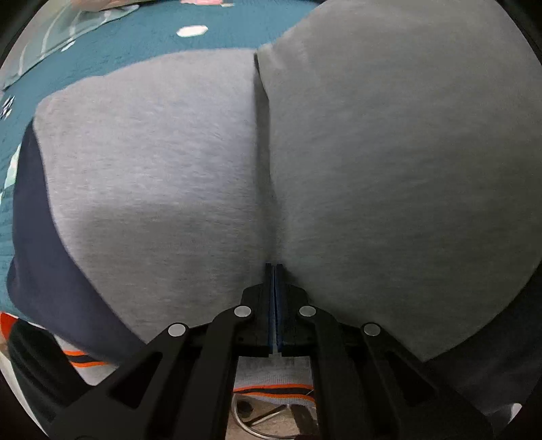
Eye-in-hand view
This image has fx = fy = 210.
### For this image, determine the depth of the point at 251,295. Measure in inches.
3.8 in

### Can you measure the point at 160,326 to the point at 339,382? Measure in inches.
4.8 in

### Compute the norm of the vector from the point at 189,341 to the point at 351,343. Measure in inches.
2.5 in

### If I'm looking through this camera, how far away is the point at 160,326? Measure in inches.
4.4 in

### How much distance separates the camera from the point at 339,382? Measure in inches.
1.7 in

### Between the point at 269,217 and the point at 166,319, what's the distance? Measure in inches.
4.1 in

